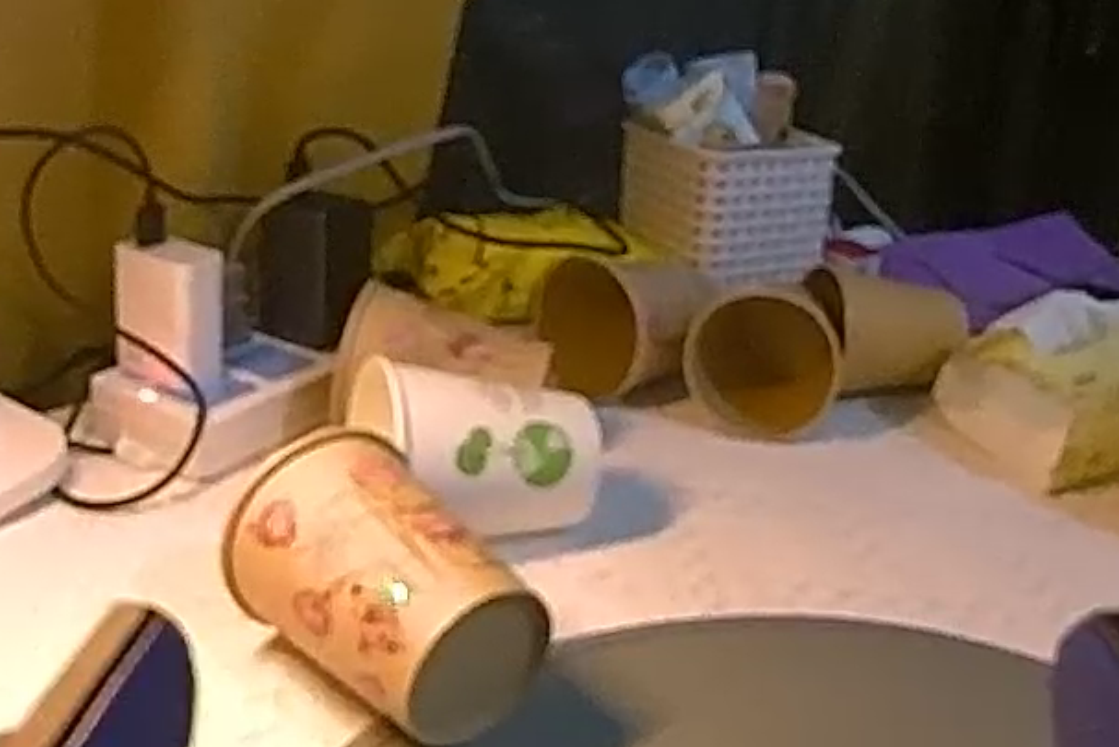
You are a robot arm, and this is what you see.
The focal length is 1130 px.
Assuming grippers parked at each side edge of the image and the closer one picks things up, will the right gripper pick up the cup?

no

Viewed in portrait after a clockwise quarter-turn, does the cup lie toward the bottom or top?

top

